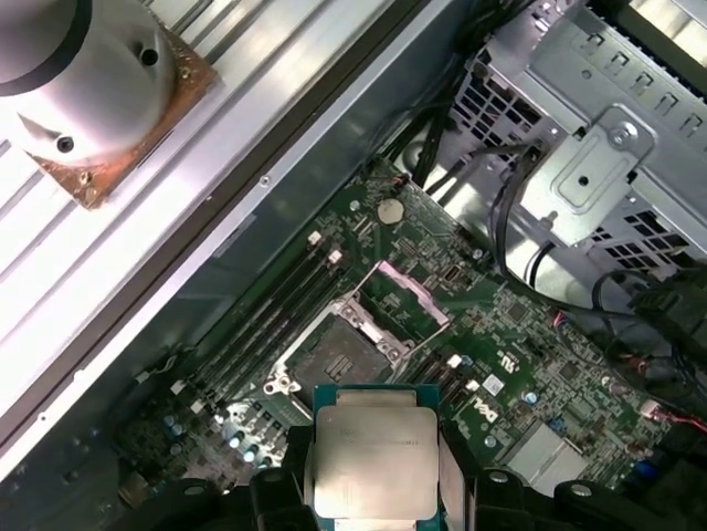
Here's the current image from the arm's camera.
How far is the cpu cover at pixel (x=422, y=298) from where the picture was taken? In metres, please. Number only.
Answer:
0.333
Camera-to-spot at (x=105, y=282) range? In metres, please. Number only.
Answer:
0.358
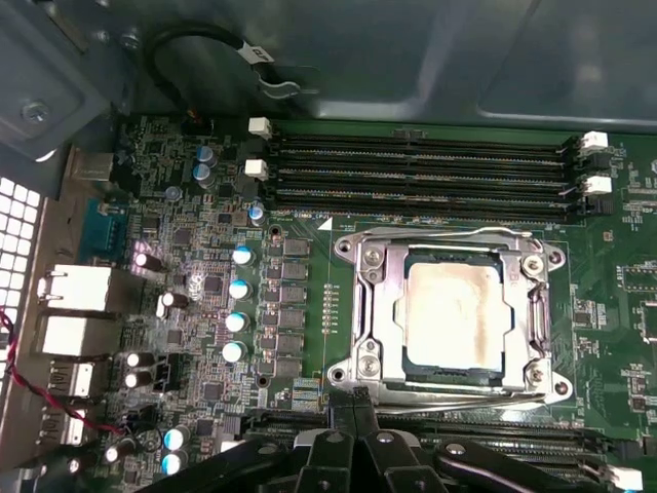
How far is the cpu cover at pixel (x=449, y=308) from where the picture was taken? In metres, please. Number only.
Answer:
0.170
Camera-to-spot at (x=66, y=137) range? In metres, please. Number only.
Answer:
0.145
